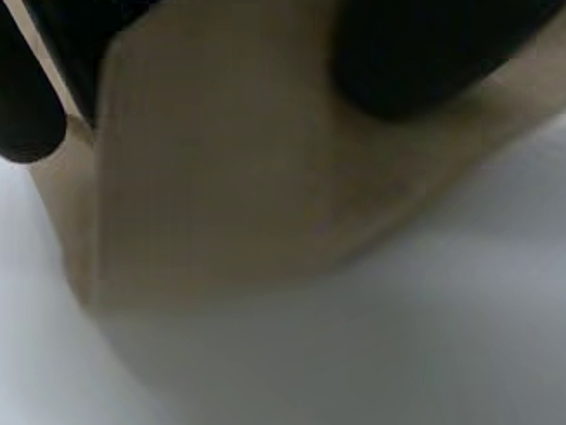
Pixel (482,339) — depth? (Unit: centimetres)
It's about 9.8 centimetres away.

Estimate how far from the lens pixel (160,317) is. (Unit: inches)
Estimated at 5.1 inches.

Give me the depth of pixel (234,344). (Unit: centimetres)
11.8 centimetres or so.

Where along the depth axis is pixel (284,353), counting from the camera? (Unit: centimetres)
It's about 11.2 centimetres away.

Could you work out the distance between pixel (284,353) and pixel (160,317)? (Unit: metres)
Straight line: 0.029 metres.

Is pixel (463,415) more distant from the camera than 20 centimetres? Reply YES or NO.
NO

